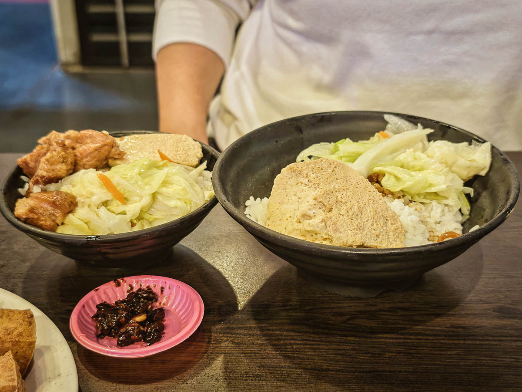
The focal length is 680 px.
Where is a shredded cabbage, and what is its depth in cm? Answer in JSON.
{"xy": [412, 163], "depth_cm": 46.1}
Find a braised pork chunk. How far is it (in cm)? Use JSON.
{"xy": [45, 208], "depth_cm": 39.8}
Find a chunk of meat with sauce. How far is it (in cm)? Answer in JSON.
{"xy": [68, 154], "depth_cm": 43.7}
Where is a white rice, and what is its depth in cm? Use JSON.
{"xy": [404, 208], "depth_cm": 42.6}
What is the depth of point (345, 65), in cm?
56.1
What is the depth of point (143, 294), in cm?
38.8
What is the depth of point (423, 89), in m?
0.55
